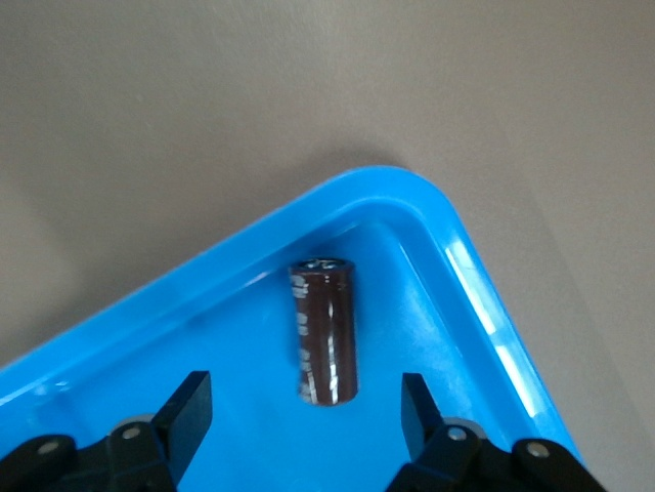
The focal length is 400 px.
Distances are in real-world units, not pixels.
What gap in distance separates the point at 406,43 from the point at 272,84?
63mm

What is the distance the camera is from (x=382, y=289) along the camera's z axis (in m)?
0.192

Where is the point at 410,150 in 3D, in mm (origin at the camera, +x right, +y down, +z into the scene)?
(37, -46, 184)

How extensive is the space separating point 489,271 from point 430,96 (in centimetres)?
8.7

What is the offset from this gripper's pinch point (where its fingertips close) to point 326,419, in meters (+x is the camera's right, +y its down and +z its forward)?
(0.008, 0.025, 0.041)

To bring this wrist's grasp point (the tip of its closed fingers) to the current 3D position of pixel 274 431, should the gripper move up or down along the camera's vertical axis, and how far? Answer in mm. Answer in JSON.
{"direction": "down", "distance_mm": 32}

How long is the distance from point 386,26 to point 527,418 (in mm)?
184

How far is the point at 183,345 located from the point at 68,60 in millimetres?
144

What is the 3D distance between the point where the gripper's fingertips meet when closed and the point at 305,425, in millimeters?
51

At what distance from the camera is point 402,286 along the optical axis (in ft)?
0.629

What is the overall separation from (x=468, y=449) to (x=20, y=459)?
0.368ft

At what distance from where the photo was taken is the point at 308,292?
165 mm

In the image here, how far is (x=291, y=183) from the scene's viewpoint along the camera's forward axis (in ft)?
0.616

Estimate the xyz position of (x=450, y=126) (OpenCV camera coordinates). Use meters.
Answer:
(0.055, -0.057, 0.182)

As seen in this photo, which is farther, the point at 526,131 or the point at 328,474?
the point at 328,474

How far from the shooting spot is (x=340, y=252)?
0.618 feet

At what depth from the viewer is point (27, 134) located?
0.186m

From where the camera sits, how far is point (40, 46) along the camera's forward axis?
7.06 inches

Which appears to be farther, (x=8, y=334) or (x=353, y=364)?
(x=8, y=334)

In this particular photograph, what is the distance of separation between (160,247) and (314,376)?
0.098 m

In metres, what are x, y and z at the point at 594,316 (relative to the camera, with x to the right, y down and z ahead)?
(0.131, 0.033, 0.196)

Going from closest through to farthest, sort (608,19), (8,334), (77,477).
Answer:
(77,477)
(608,19)
(8,334)

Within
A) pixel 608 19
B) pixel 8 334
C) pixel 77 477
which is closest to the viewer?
pixel 77 477

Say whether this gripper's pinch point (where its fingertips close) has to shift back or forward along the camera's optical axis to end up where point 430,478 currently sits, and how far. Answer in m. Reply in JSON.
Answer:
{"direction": "back", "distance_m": 0.079}

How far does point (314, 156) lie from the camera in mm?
185

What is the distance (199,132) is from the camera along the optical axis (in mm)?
184
